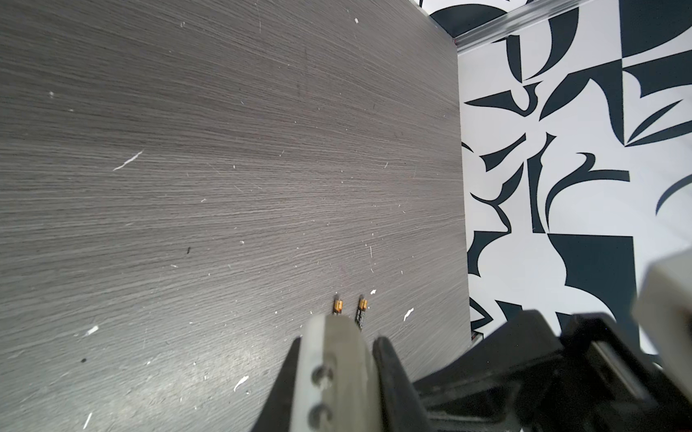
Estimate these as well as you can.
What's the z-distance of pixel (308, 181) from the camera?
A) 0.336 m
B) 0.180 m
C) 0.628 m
A)

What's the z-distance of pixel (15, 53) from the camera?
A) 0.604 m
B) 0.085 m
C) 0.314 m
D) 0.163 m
D)

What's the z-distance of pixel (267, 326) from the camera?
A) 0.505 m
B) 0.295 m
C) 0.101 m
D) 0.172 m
B)

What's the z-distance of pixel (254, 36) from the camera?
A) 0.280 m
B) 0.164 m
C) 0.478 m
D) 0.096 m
A)

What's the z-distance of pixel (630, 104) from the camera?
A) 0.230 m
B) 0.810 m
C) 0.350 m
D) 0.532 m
D)

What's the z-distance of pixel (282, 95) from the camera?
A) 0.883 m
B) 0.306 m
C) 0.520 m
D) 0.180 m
B)

